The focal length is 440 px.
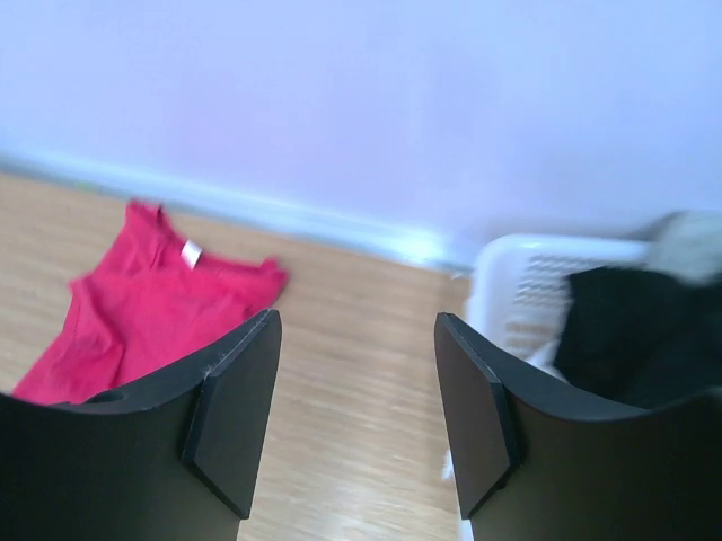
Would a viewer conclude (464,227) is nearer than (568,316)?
No

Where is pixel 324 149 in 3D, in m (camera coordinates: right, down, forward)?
(-0.035, -0.109, 0.397)

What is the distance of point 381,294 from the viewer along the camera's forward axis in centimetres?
48.2

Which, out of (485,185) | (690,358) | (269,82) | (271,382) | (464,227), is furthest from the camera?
(464,227)

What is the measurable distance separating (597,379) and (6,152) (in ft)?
2.516

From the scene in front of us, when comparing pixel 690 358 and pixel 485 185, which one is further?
pixel 485 185

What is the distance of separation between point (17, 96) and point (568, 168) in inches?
21.48

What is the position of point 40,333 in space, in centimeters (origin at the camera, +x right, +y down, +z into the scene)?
(-36.8, 7.2, 49.8)

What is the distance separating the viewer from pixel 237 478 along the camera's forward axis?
10.3cm

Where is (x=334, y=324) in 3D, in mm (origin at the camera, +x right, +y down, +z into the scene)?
(-30, 58, 473)

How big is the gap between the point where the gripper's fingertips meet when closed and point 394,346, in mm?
316

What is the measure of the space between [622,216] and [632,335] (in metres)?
0.102

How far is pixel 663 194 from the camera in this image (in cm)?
32.9

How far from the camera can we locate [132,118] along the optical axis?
0.440 m

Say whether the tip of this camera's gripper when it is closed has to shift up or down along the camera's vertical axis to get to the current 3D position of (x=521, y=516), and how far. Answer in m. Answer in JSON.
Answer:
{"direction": "down", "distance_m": 0.023}

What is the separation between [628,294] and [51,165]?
27.32 inches

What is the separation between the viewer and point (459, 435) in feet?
0.373

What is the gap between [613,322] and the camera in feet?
1.136

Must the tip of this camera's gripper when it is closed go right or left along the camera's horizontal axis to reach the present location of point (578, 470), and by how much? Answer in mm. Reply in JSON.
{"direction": "right", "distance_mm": 29}

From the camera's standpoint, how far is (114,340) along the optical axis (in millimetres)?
465

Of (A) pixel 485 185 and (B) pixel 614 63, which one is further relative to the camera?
(A) pixel 485 185

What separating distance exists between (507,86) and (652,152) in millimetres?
112

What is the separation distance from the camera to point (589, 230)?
398mm

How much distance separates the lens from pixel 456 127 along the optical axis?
1.070 ft

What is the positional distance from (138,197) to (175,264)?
12.6 centimetres

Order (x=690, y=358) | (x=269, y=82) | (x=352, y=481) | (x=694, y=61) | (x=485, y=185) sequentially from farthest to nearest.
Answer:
1. (x=352, y=481)
2. (x=485, y=185)
3. (x=269, y=82)
4. (x=690, y=358)
5. (x=694, y=61)

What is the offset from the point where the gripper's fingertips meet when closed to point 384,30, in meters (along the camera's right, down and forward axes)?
(0.016, -0.164, 0.118)
